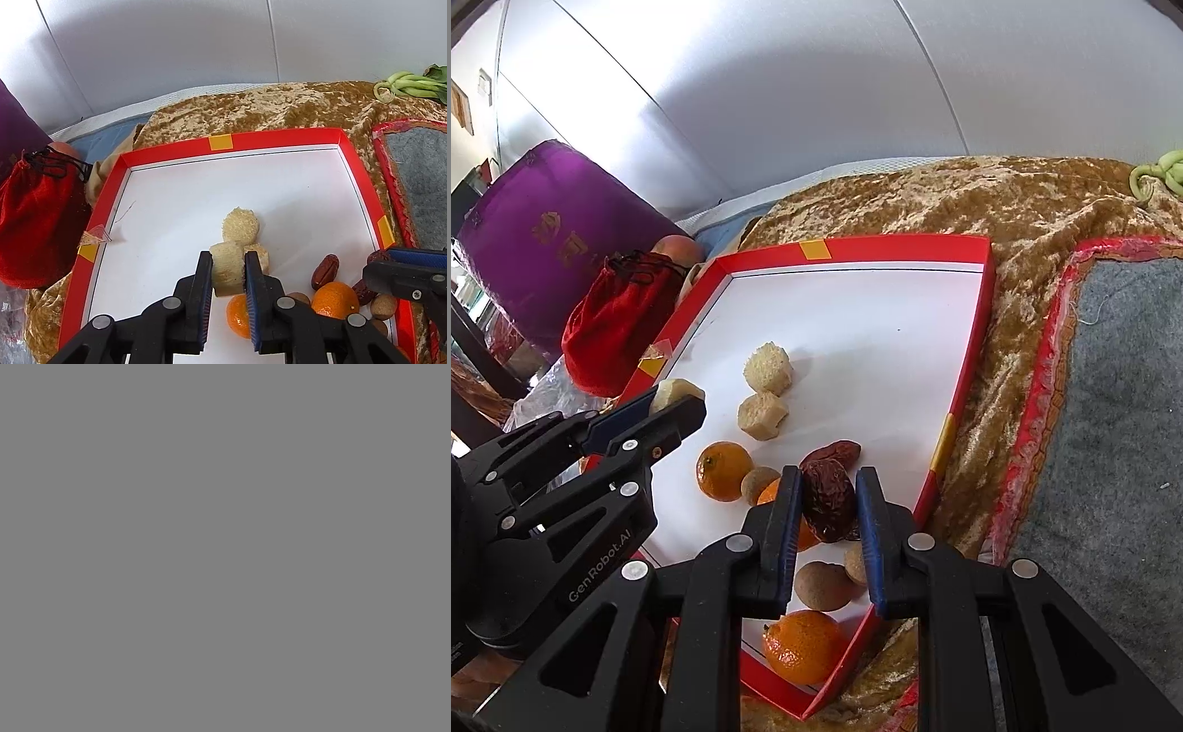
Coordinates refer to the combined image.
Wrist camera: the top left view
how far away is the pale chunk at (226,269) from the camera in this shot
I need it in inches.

Around 4.1 inches

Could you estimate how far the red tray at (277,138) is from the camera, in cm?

Around 24.4 centimetres

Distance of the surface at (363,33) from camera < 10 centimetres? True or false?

False

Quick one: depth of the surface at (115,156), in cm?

Around 27.7 centimetres

